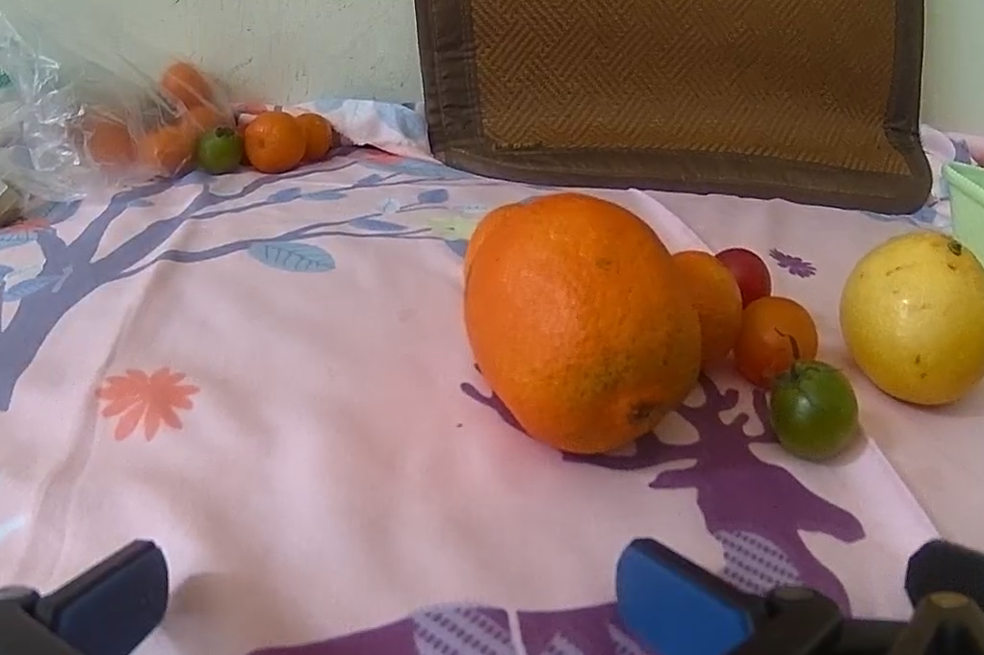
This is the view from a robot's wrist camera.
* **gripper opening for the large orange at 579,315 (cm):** 5.6
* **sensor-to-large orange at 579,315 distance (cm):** 16.2
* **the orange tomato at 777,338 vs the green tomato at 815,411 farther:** orange tomato
